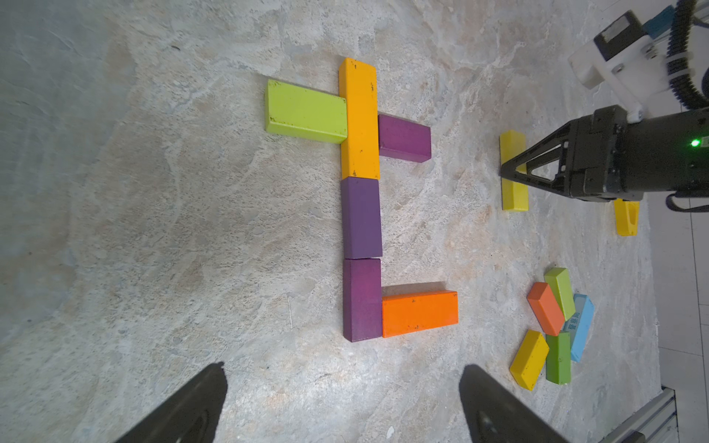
> camera to the point at <261, 220> longer than camera to the point at <365, 35>? (yes/no)
No.
> camera to the point at <462, 222> longer than camera to the point at <625, 246>? (yes/no)
No.
> camera to the point at <197, 225> longer than camera to the point at <608, 39>? (yes/no)
No.
> Find the distance between the point at <550, 89> and the camera.
Around 36 cm.
> How far apart, point to point, are the point at <550, 89> and the point at <625, 246>?
Around 32 cm.
> Roughly how far is the point at <462, 222> from the point at <261, 220> in the actual scene?
Around 20 cm.
